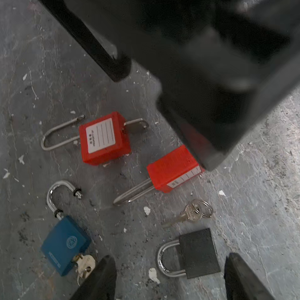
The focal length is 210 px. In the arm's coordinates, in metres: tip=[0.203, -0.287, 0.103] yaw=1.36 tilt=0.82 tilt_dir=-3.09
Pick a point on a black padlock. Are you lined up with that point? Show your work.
Black padlock: at (198, 256)
Where the gripper would land, going straight down: (195, 250)
Error right in the image: about 0.003 m
Error up in the image: about -0.004 m
Image right, in the arm's axes = (cos(yaw), sin(yaw)) = (cos(1.36), sin(1.36)) = (0.209, 0.978)
Image up, in the arm's axes = (-sin(yaw), cos(yaw)) = (-0.978, 0.209)
Move = error right * image right + error up * image up = 0.003 * (0.209, 0.978) + (-0.004) * (-0.978, 0.209) = (0.005, 0.002) m
Goal = tip + move = (0.203, -0.287) + (0.005, 0.002) = (0.208, -0.285) m
Length of the move = sqrt(0.005^2 + 0.002^2) = 0.005 m
Lined up (within 0.02 m)? 0.005 < 0.02, so yes
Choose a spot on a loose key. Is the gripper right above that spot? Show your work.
Loose key: at (190, 213)
Where the gripper would land, going straight down: (195, 250)
Error right in the image: about -0.004 m
Error up in the image: about 0.028 m
Image right, in the arm's axes = (cos(yaw), sin(yaw)) = (cos(1.36), sin(1.36)) = (0.209, 0.978)
Image up, in the arm's axes = (-sin(yaw), cos(yaw)) = (-0.978, 0.209)
Move = error right * image right + error up * image up = -0.004 * (0.209, 0.978) + 0.028 * (-0.978, 0.209) = (-0.028, 0.002) m
Goal = tip + move = (0.203, -0.287) + (-0.028, 0.002) = (0.175, -0.285) m
Length of the move = sqrt((-0.028)^2 + 0.002^2) = 0.028 m
Lined up (within 0.02 m)? 0.028 >= 0.02, so no
